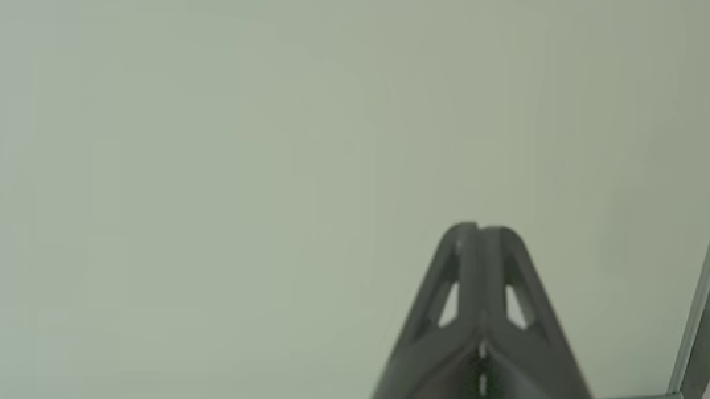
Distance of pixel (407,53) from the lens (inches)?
About 26.9 in.

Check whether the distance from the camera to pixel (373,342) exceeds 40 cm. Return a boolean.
True

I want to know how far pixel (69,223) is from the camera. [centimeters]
Somewhere near 80.4 cm.

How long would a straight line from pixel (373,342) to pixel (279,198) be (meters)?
It comes to 0.253 m.

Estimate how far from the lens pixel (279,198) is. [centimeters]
Looks like 78.2 cm.

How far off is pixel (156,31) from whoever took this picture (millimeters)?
It's 683 mm away.

